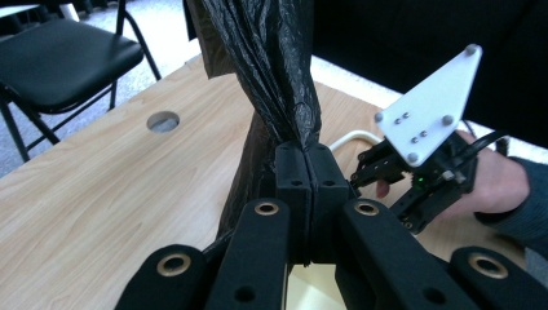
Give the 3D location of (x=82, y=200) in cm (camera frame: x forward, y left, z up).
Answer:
(33.9, 23.3, -5.6)

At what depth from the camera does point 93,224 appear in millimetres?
322

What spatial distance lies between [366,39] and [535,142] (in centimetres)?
79.2

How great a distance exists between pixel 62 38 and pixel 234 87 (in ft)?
2.401

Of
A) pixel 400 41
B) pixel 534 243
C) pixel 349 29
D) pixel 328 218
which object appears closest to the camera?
pixel 328 218

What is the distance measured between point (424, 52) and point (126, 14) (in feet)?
3.616

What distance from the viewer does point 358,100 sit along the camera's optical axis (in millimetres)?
512

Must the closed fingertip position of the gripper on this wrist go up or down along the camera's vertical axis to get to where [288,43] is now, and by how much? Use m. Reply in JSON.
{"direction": "up", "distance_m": 0.052}

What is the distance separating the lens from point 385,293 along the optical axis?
5.2cm

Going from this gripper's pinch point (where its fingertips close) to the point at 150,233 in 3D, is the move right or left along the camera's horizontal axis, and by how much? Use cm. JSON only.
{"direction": "left", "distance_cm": 15.1}

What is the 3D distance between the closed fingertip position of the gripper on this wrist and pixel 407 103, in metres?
0.144

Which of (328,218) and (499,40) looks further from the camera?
(499,40)

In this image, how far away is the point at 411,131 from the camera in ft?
0.668

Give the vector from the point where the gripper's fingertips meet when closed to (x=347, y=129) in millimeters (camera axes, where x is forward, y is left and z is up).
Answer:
(346, -111, 48)

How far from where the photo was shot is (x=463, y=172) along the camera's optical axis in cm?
21.8

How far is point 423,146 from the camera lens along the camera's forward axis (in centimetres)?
19.4

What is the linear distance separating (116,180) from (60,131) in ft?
3.657

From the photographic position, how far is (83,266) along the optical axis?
0.953ft

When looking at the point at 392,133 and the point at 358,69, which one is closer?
the point at 392,133

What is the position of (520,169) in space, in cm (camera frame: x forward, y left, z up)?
(25.8, -23.0, -1.4)

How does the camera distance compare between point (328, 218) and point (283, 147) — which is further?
point (283, 147)

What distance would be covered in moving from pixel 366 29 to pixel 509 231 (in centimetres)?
111.5

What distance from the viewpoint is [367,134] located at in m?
0.442

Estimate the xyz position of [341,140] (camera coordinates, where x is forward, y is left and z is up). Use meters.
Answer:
(0.433, -0.107, 0.023)

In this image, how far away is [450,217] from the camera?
0.362 m

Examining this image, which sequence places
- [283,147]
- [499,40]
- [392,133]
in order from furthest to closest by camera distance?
[499,40] > [392,133] > [283,147]

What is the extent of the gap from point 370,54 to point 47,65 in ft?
3.876
